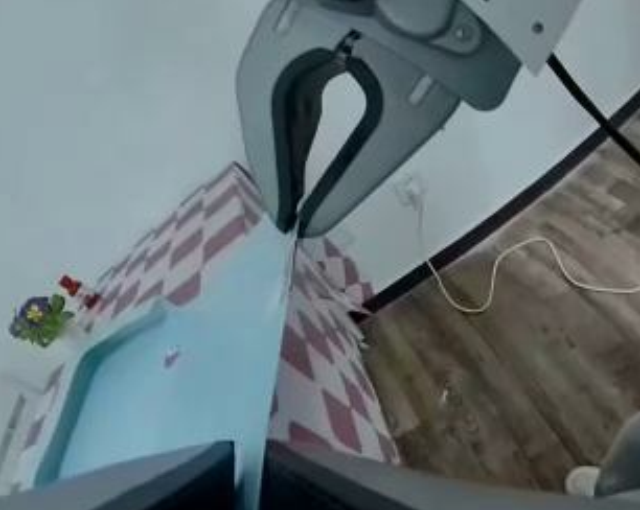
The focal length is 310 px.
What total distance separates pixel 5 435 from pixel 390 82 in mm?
1176

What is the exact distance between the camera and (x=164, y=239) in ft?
2.047

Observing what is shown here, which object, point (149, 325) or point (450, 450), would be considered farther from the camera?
point (450, 450)

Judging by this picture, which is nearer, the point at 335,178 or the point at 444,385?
the point at 335,178

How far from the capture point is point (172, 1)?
1.686ft

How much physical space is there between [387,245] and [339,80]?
19.94 inches

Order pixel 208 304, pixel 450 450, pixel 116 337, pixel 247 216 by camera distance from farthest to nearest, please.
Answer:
pixel 450 450 → pixel 247 216 → pixel 116 337 → pixel 208 304

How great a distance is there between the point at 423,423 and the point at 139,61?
1.154 metres

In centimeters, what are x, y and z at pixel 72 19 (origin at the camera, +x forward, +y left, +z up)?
(45.0, 47.2, 51.6)

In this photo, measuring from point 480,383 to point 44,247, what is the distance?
127.4cm

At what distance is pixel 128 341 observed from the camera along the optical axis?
1.301ft

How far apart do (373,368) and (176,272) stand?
0.777 m

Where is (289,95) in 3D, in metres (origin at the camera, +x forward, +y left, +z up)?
(0.147, 0.012, 0.078)

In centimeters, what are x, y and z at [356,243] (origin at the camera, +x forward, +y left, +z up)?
(97.2, -11.1, 3.5)

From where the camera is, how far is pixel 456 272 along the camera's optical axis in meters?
1.114

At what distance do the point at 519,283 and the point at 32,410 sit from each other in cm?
163.8

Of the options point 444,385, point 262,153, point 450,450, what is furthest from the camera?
point 444,385

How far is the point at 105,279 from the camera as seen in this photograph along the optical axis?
2.372ft

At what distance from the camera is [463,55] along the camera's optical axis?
111 millimetres

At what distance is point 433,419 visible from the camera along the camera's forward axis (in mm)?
832

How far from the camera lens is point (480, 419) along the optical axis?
2.543 feet

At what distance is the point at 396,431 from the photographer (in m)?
0.851

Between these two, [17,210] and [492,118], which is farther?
[492,118]
